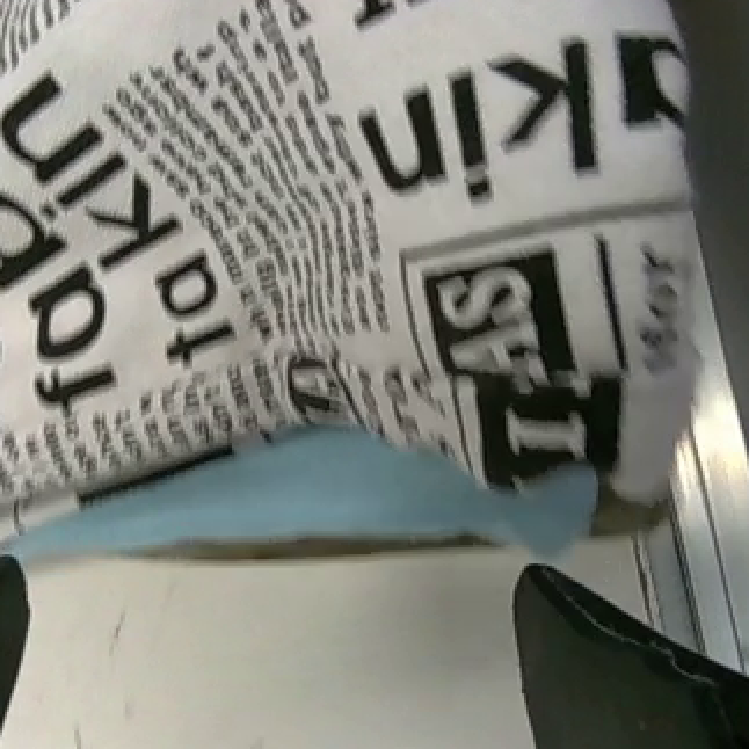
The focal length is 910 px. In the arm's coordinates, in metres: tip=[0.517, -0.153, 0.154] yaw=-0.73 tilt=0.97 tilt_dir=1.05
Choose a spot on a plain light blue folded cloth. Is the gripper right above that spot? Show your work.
Plain light blue folded cloth: at (307, 495)
Where the gripper would land: (409, 563)
Gap right in the image: about -0.003 m
Gap up in the image: about 0.016 m
Image right, in the arm's axes = (cos(yaw), sin(yaw)) = (cos(-0.73), sin(-0.73)) = (0.745, -0.667)
Image up, in the arm's axes = (-sin(yaw), cos(yaw)) = (0.667, 0.745)
Move = gap right * image right + gap up * image up = -0.003 * (0.745, -0.667) + 0.016 * (0.667, 0.745) = (0.008, 0.014) m
Goal = tip + move = (0.517, -0.153) + (0.008, 0.014) = (0.525, -0.139) m
Length of the move = sqrt(0.008^2 + 0.014^2) = 0.016 m
Lined up (within 0.02 m)? 0.016 < 0.02, so yes
